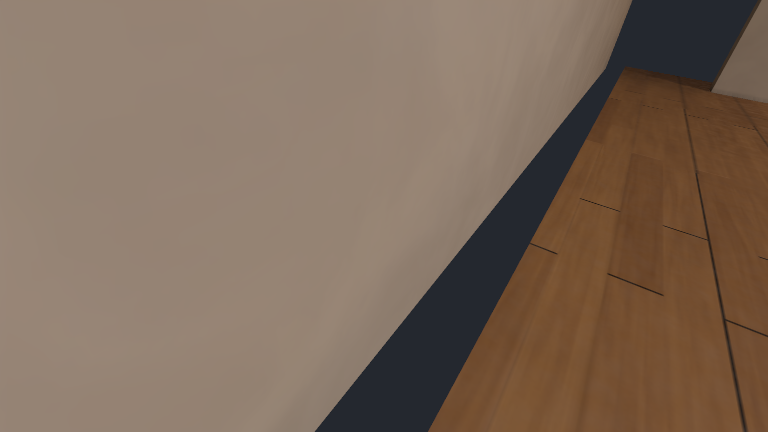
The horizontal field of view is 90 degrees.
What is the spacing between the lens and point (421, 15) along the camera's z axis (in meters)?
0.426

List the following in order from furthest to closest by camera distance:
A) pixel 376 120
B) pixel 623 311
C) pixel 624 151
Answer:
1. pixel 624 151
2. pixel 623 311
3. pixel 376 120

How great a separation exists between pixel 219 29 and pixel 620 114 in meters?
2.721

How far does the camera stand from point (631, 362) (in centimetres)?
79.2

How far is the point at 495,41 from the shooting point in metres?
0.671

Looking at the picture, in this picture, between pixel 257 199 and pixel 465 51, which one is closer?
pixel 257 199

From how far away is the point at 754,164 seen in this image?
1868 millimetres

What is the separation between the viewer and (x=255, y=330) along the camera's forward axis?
37.6 cm

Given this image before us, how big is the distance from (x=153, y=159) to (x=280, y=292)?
0.199 meters

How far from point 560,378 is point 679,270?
2.004 ft

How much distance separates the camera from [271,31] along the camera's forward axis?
0.264 meters

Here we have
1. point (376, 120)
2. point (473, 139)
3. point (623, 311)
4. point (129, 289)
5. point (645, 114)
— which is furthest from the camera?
point (645, 114)

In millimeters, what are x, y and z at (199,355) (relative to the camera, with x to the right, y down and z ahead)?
(-154, 116, 321)

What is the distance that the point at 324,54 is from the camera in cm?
31.7

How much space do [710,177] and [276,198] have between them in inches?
79.77

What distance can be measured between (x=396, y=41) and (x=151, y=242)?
300mm

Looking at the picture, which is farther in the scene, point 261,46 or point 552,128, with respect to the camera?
point 552,128

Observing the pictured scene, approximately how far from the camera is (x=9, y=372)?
20.2 centimetres

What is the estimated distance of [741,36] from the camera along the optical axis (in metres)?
3.031

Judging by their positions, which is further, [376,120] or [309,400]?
[309,400]

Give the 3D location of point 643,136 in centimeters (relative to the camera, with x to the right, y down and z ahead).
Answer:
(139.1, -42.6, 206.7)

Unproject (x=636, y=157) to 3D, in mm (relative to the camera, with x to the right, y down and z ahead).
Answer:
(1173, -272, 1791)

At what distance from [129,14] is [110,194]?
9.4 cm
